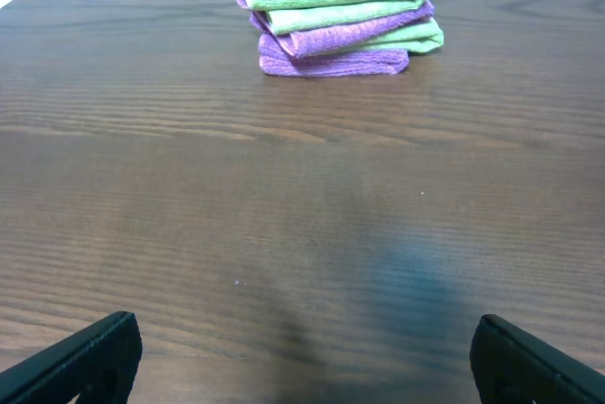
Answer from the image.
Is the cloth @ <368, 62> beyond where the jaws end up after a 40 centimetres advance along their pointing direction? True or false?
false
How far should the hand move laterally to line up with the cloth @ <368, 62>, in cm? No need to be exact.
right by 7 centimetres
How big a vertical shift, in the tool frame, aims the gripper at the cloth @ <368, 62>, in cm? No need to be exact.
up by 4 centimetres
